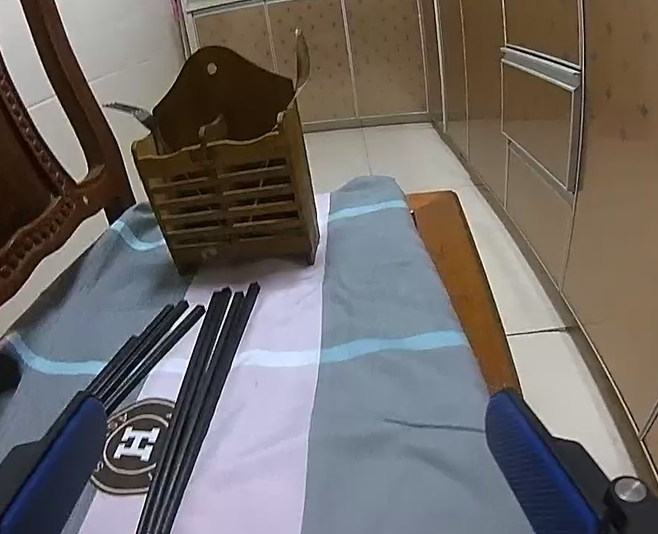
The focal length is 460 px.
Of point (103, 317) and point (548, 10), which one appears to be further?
point (548, 10)

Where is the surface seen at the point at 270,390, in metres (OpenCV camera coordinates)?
(-0.037, 0.079, 0.286)

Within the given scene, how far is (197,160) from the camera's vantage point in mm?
372

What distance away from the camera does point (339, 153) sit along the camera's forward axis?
2038mm

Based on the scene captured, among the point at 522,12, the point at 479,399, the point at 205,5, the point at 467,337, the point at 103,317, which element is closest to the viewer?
the point at 479,399

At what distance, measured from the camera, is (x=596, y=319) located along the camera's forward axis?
75.0 centimetres

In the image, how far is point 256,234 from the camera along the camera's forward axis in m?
0.416

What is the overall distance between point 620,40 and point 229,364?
683 mm

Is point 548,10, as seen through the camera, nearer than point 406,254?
No

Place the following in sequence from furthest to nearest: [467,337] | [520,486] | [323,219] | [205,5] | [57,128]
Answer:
[205,5], [57,128], [323,219], [467,337], [520,486]

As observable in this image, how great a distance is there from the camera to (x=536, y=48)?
0.832 m

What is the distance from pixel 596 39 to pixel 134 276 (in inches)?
29.93

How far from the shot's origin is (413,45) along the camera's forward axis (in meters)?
2.091

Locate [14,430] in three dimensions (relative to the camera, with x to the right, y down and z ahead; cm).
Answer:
(-23.5, 12.5, 27.2)

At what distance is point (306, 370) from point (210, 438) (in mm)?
78

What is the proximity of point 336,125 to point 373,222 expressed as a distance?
201.6 cm

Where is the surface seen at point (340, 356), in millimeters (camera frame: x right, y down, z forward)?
(8, 59, 303)

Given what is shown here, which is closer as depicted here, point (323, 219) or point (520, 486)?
point (520, 486)

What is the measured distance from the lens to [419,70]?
2.161 metres

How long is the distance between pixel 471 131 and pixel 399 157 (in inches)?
17.35

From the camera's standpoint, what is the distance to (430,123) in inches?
89.31

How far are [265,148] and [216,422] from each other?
214 millimetres

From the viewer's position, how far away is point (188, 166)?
375 millimetres
